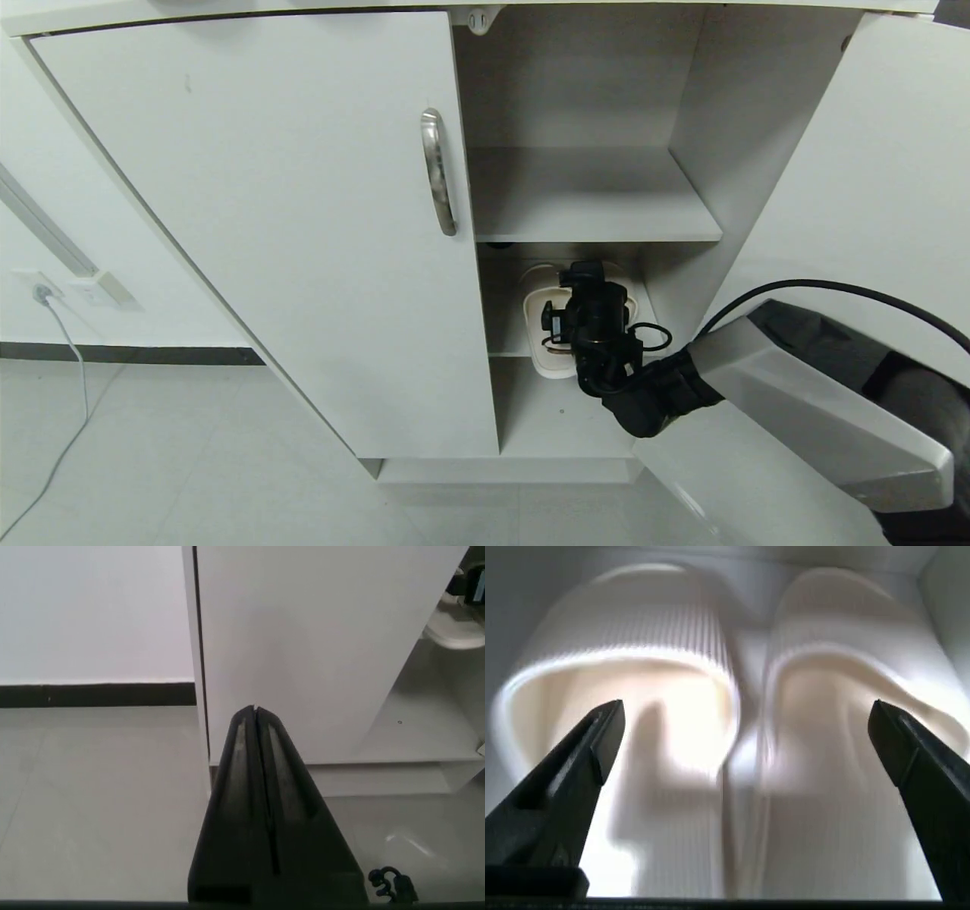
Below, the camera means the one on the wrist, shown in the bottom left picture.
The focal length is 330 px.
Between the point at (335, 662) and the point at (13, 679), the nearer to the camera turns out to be the point at (335, 662).
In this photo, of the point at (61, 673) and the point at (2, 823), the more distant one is the point at (61, 673).
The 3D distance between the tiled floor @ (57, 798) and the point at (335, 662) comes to 51 cm.
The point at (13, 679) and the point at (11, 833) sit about 30 cm from each other.
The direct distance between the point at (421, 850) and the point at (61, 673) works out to 71 cm.
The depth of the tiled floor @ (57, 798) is 56 cm.
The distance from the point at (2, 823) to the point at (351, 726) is 57 cm.
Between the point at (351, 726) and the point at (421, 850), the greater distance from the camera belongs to the point at (421, 850).
